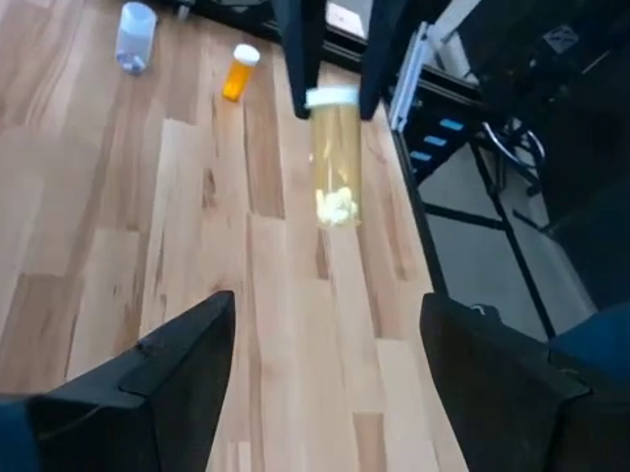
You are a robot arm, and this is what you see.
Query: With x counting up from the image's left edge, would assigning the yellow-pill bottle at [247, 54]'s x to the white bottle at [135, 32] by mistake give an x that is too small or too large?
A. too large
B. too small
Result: A. too large
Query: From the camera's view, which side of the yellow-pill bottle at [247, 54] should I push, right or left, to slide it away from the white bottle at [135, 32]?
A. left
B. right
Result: A. left
